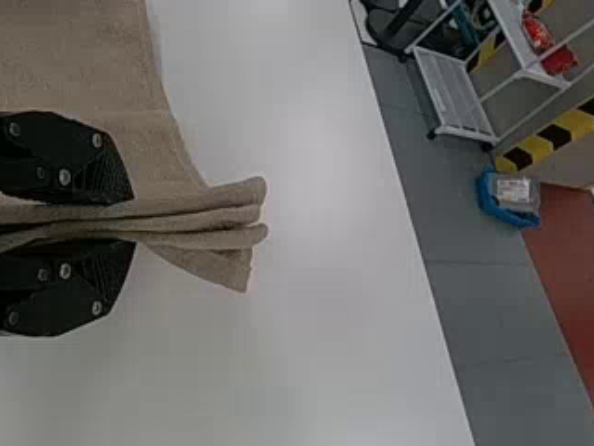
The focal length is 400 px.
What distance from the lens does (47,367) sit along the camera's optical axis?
0.255 meters

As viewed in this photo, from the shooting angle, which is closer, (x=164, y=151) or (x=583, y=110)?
(x=164, y=151)

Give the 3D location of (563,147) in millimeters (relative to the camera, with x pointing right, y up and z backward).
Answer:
(1237, 351, -1944)

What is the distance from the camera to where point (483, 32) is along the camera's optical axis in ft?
7.540

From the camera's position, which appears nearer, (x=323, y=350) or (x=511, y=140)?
(x=323, y=350)

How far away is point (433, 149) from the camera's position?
1.982 metres

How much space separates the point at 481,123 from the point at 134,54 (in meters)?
2.091

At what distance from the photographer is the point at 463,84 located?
2.225 meters

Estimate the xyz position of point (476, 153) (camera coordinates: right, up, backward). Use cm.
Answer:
(92.2, 36.1, -213.9)

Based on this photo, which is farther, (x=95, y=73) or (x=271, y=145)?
(x=271, y=145)

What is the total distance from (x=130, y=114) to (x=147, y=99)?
0.094 feet

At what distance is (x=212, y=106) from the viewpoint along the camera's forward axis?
41.4cm

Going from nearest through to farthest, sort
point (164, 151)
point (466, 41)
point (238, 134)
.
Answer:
point (164, 151) → point (238, 134) → point (466, 41)

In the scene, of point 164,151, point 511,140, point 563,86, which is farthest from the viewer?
point 511,140

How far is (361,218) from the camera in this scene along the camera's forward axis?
0.437 m

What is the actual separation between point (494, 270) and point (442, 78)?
1024 mm

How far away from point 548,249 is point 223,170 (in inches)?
84.60

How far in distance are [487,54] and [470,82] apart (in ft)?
0.515

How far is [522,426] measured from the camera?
1495 mm

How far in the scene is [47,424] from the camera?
24.2 centimetres

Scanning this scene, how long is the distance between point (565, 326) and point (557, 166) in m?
0.822

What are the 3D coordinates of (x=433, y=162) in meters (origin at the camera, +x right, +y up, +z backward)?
(0.638, 0.285, -1.937)

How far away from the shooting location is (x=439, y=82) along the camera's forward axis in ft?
6.939
